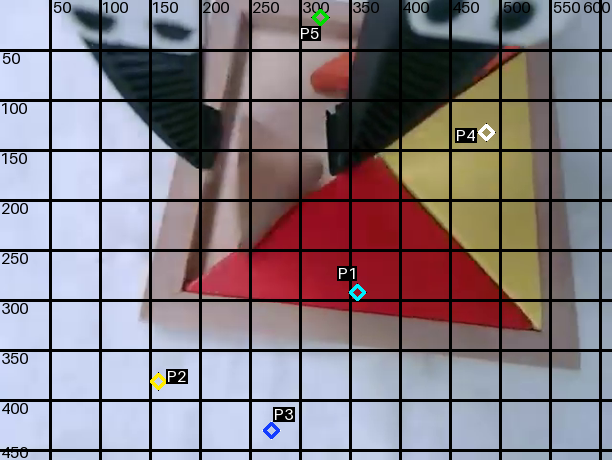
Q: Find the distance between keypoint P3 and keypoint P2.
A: Approximately 32 mm
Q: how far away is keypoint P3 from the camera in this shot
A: Approximately 111 mm
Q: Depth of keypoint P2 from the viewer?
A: Approximately 114 mm
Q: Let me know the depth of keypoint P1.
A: Approximately 116 mm
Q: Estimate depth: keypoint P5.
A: Approximately 154 mm
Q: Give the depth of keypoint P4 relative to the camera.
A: Approximately 136 mm
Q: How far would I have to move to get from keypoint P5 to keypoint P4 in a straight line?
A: Approximately 70 mm
